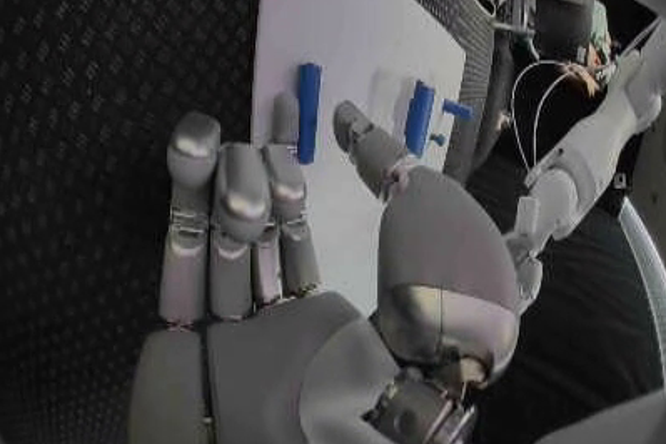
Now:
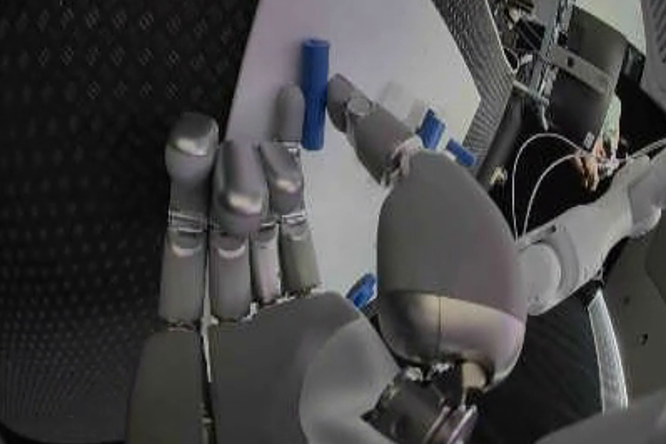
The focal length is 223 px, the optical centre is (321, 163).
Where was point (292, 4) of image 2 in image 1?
[284, 37]
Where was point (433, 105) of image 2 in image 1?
[421, 75]
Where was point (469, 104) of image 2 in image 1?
[456, 62]
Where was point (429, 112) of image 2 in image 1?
[418, 83]
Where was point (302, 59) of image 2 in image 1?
[302, 80]
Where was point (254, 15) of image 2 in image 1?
[255, 58]
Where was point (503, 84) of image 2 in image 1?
[484, 31]
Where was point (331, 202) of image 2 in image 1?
[350, 195]
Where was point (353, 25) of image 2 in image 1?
[337, 36]
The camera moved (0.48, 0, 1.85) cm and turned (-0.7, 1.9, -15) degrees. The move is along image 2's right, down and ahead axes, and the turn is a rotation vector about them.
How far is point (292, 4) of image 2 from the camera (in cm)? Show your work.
Match in image 1: (284, 37)
Lens distortion: too large to triangulate
Estimated depth ≈ 9.8 cm
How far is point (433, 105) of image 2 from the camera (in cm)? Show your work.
Match in image 1: (421, 75)
Lens distortion: too large to triangulate
Estimated depth ≈ 21.9 cm
